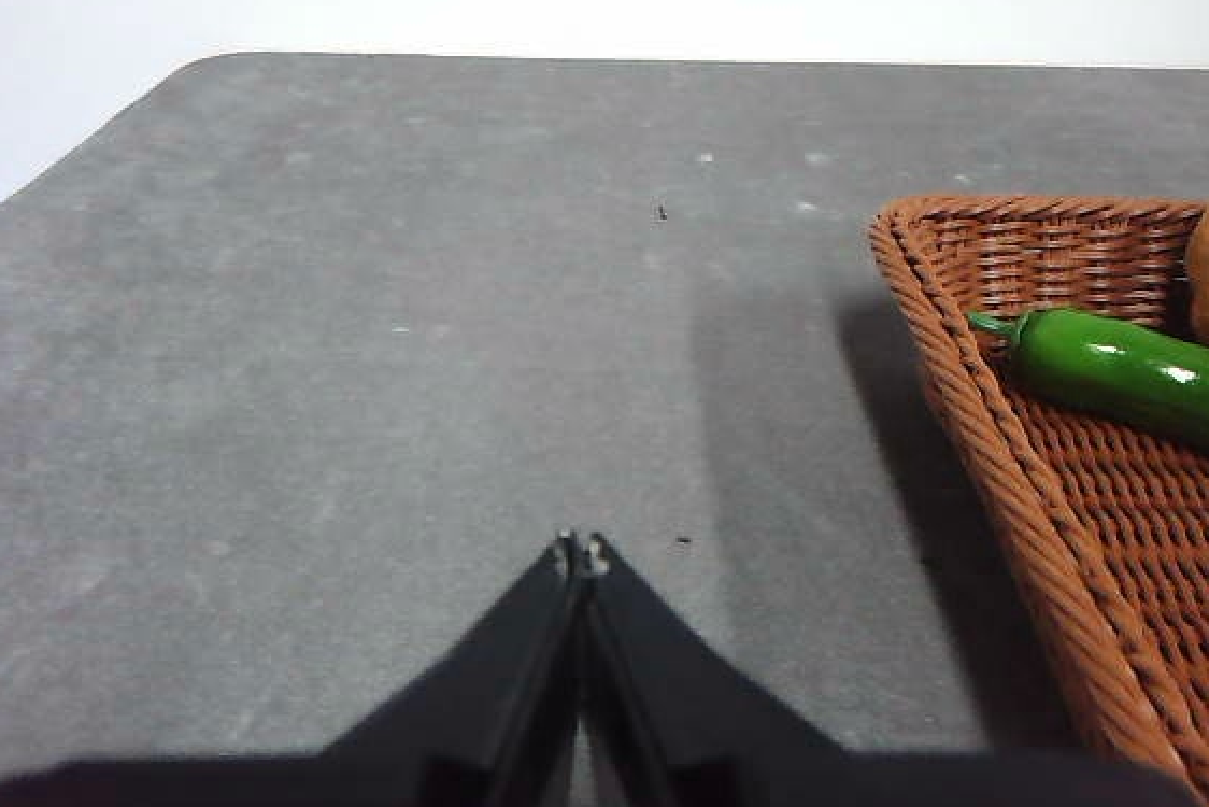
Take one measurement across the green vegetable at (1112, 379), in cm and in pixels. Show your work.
True size: about 3.2 cm
Opposite edges: (1101, 417), (1131, 323)
Apparent size = sqrt((1131 - 1101)^2 + (417 - 323)^2) = 99 px
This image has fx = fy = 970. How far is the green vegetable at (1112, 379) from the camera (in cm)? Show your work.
Depth = focal length * true size / apparent size = 970 * 3.2 / 99 = 31.4 cm
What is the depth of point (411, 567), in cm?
28.9
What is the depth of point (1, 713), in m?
0.246
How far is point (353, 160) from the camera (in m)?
0.559
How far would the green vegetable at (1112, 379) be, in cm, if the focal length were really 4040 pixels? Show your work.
Depth = focal length * true size / apparent size = 4040 * 3.2 / 99 = 130.6 cm
